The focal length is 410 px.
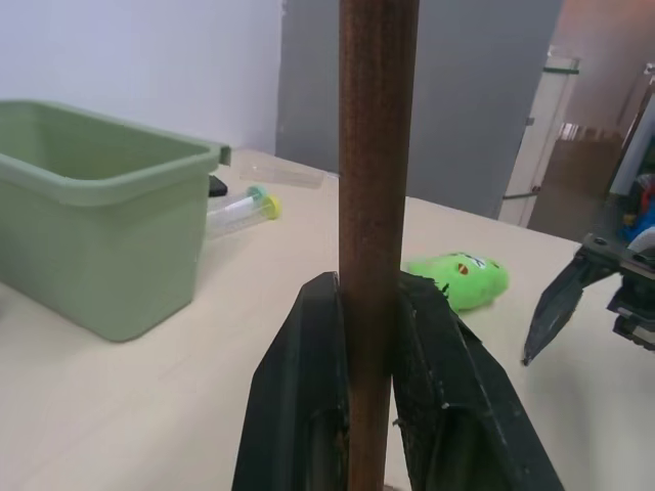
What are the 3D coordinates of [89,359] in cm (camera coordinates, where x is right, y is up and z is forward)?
(-17.9, -8.5, 30.1)

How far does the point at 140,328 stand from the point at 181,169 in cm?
13.6

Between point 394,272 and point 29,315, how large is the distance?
368mm

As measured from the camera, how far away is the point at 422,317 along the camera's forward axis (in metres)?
0.074

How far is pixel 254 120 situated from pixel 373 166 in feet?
2.824

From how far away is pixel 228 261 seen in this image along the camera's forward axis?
444 mm

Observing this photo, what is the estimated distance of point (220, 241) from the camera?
1.571 feet

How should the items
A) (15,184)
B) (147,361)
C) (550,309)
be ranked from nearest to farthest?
(550,309)
(15,184)
(147,361)

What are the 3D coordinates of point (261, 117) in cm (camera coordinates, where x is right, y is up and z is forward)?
(-14.5, 28.8, 88.8)

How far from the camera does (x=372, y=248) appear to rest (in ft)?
0.248

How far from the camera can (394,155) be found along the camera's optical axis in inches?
2.78

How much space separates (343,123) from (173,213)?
257 mm

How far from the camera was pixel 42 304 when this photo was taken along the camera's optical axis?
341mm

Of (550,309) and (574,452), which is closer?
(550,309)

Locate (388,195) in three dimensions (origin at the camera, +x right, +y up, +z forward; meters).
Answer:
(0.011, 0.009, 0.073)

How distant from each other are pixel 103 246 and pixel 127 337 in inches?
3.60

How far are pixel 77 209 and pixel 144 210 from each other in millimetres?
41

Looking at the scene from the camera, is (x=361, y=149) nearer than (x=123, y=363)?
Yes

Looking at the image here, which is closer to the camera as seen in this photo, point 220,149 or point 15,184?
point 15,184

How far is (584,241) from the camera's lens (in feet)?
0.704

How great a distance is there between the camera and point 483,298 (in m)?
0.388

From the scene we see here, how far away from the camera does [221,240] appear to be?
48.1cm

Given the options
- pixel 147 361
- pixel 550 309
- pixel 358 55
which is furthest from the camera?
pixel 147 361
